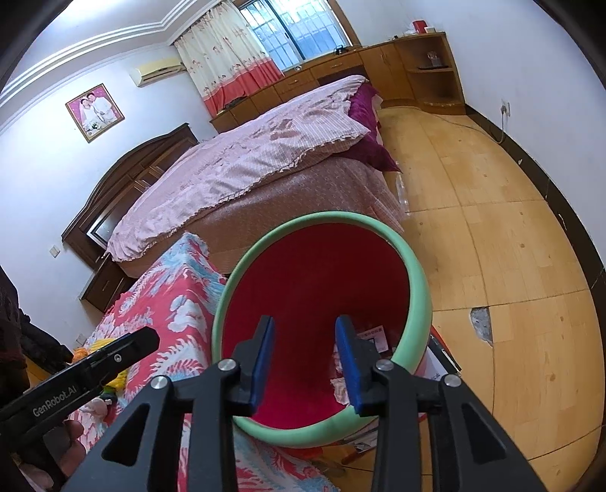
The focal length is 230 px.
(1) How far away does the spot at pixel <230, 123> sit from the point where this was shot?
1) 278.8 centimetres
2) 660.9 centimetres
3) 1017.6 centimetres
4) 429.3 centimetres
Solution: 1
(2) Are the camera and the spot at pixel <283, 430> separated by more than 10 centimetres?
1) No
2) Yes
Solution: 2
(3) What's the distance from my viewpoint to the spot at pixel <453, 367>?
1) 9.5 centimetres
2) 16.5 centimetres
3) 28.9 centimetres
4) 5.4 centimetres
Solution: 3
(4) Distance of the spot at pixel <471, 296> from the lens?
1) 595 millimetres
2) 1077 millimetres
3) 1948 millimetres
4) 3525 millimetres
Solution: 1
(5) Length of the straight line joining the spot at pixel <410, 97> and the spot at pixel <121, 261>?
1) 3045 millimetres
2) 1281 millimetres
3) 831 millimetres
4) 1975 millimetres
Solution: 1
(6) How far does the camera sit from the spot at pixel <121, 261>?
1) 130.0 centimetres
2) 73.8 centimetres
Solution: 1
